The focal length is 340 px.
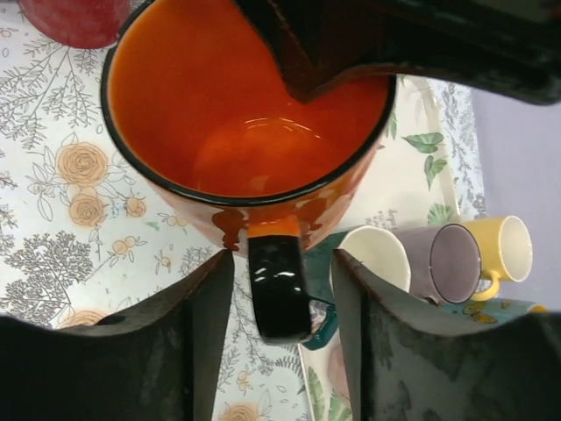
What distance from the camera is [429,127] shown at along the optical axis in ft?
1.701

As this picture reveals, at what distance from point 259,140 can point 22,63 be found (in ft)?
0.850

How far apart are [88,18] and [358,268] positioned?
30.1 centimetres

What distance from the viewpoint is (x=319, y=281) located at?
29.3 centimetres

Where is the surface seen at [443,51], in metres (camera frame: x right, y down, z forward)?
(0.029, -0.030, 0.063)

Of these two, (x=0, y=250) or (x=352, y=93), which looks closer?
(x=352, y=93)

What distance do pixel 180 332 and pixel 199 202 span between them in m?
0.032

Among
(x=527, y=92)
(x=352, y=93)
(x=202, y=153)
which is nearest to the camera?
(x=527, y=92)

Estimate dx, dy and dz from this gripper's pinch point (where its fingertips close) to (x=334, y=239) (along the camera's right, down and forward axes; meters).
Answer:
(0.045, 0.002, 0.145)

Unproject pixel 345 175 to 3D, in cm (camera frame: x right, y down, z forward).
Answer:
(1.6, -1.0, 8.9)

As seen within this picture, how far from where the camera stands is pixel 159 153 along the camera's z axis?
12.5 cm

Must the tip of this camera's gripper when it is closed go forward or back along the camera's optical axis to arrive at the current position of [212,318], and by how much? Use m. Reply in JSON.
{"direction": "back", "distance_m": 0.042}

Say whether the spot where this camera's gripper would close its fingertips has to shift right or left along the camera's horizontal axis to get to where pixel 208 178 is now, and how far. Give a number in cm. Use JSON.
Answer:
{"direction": "left", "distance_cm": 3.3}

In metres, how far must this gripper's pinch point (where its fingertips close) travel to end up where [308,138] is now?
0.059

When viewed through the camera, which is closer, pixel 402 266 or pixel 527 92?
pixel 527 92

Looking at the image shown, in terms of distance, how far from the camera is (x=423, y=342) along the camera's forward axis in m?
0.051

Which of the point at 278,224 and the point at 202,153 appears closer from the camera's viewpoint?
the point at 278,224

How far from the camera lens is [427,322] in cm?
7.0

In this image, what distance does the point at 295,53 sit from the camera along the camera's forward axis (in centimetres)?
11.9

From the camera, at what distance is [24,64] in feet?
0.947

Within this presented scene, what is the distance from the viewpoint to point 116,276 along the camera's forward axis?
30.4 centimetres

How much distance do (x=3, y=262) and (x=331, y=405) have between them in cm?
35.0

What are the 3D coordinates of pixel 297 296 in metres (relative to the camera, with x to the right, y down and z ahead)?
(0.003, 0.021, 0.088)

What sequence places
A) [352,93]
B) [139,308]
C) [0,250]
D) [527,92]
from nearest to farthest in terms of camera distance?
[527,92], [139,308], [352,93], [0,250]

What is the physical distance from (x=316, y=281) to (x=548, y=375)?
26.9 centimetres

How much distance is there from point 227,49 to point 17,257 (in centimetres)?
25.4

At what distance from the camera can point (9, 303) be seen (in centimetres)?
26.7
